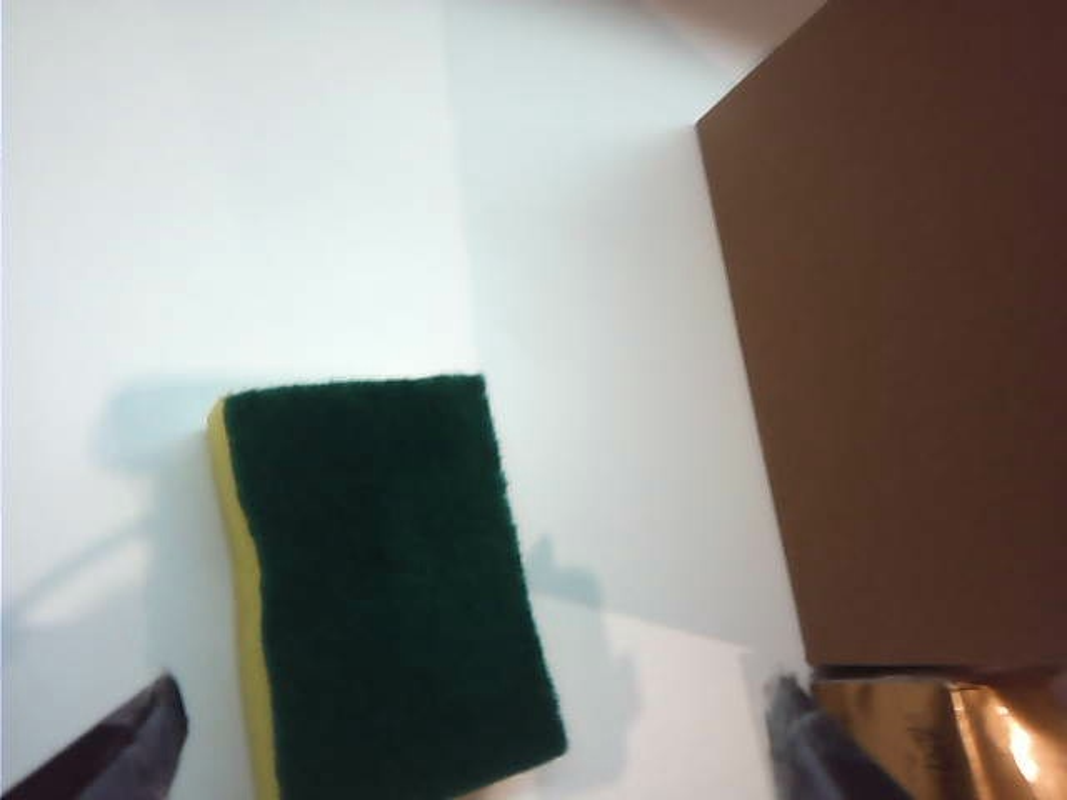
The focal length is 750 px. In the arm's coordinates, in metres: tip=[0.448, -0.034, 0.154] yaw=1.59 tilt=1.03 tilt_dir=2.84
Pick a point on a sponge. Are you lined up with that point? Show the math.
Sponge: pixel (397, 684)
Where the gripper would land if lowered vertically: (314, 724)
Offset right in the picture ≈ 0.017 m
Offset up in the picture ≈ 0.009 m
Picture right, in the arm's axes = (cos(yaw), sin(yaw)) = (cos(1.59), sin(1.59)) = (-0.019, 1.000)
Picture up, in the arm's axes = (-sin(yaw), cos(yaw)) = (-1.000, -0.019)
Move = offset right × picture right + offset up × picture up = 0.017 × (-0.019, 1.000) + 0.009 × (-1.000, -0.019) = (-0.009, 0.017) m
Goal = tip + move = (0.448, -0.034) + (-0.009, 0.017) = (0.439, -0.017) m
Distance to move = √((-0.009)² + 0.017²) = 0.019 m
Lined up (within 0.02 m)? 0.019 < 0.02, so yes
